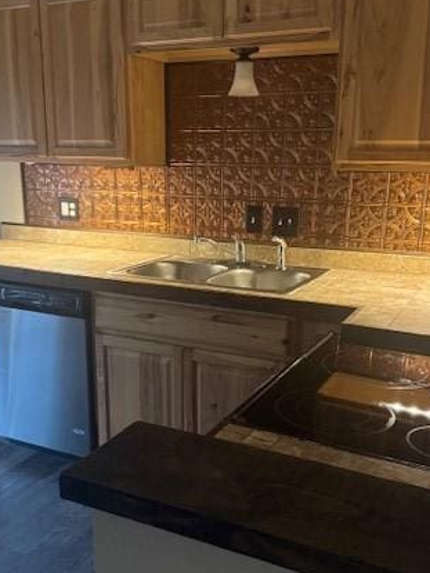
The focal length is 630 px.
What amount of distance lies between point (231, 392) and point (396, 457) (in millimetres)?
1484

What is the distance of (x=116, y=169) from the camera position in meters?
3.13

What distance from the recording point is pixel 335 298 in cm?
218

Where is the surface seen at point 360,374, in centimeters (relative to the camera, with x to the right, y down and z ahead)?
(31, 19, 136)

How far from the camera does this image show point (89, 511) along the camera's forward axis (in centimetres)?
250

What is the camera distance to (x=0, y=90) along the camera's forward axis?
2.95 meters

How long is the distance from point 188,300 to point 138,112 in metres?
0.93

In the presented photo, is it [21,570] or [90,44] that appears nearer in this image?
[21,570]

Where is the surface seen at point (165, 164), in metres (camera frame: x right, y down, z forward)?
(-0.24, -0.57, 3.00)

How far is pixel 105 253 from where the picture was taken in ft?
10.1

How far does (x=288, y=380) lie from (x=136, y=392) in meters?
1.41

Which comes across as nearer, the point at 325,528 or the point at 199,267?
the point at 325,528

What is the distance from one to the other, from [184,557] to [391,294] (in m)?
1.65

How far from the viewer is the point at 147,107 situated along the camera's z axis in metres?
2.82

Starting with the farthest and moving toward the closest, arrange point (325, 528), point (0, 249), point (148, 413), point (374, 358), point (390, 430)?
1. point (0, 249)
2. point (148, 413)
3. point (374, 358)
4. point (390, 430)
5. point (325, 528)

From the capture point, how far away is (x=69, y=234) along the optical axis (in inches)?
129

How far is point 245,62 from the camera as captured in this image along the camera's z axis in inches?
99.4

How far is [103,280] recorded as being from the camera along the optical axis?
8.26ft

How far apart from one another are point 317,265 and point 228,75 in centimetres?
93

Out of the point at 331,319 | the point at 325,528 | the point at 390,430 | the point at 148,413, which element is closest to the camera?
the point at 325,528

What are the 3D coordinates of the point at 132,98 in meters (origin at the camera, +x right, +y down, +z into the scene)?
(-0.35, -0.79, 2.70)

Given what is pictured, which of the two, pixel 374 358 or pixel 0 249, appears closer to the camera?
pixel 374 358

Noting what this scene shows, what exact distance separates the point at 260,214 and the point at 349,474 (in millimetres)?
2167
